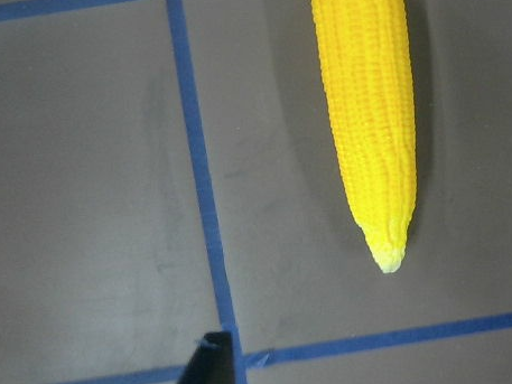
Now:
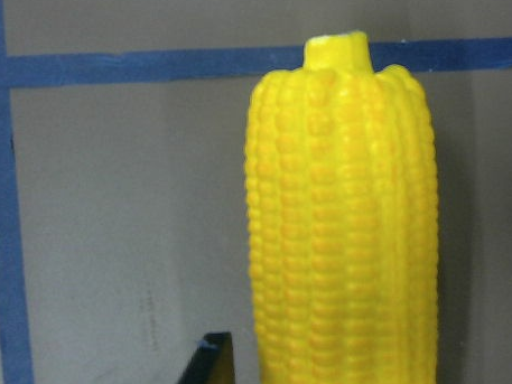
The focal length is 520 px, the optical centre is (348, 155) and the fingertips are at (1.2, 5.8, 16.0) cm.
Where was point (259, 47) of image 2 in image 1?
out of view
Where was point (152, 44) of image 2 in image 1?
out of view
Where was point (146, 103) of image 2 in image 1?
out of view
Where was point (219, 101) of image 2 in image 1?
out of view
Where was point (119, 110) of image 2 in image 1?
out of view
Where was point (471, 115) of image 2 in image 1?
out of view
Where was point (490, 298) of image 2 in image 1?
[442, 80]
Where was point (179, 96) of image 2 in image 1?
out of view
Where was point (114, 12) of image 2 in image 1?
out of view
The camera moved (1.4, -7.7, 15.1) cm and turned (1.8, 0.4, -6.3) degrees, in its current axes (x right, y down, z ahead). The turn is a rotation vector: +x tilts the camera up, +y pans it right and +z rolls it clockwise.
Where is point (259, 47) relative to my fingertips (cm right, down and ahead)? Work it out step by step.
Same point in image 1: out of view, so can't triangulate
Depth by eye ≈ 16.1 cm
Right of the camera = (x − centre x) × depth / focal length = (259 − 348) × 16.1 / 520 = -2.8 cm
Down from the camera = (y − centre y) × depth / focal length = (47 − 155) × 16.1 / 520 = -3.3 cm
Offset = (right, down, depth) − fingertips = (-2.8, -3.3, 16.1) − (1.2, 5.8, 16.0) = (-4.0, -9.1, 0.1) cm
Between the fingers? no
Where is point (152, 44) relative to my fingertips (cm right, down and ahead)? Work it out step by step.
Same point in image 1: out of view, so can't triangulate
Depth by eye ≈ 16.1 cm
Right of the camera = (x − centre x) × depth / focal length = (152 − 348) × 16.1 / 520 = -6.1 cm
Down from the camera = (y − centre y) × depth / focal length = (44 − 155) × 16.1 / 520 = -3.4 cm
Offset = (right, down, depth) − fingertips = (-6.1, -3.4, 16.1) − (1.2, 5.8, 16.0) = (-7.3, -9.2, 0.1) cm
Between the fingers? no
